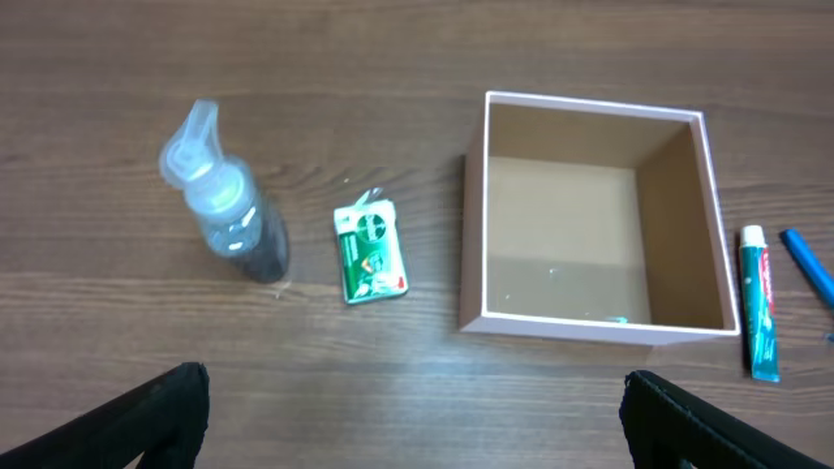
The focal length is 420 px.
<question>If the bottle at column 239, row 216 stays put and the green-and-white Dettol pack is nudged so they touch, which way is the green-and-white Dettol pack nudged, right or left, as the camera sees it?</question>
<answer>left</answer>
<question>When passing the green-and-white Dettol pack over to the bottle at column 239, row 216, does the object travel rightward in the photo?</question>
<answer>no</answer>
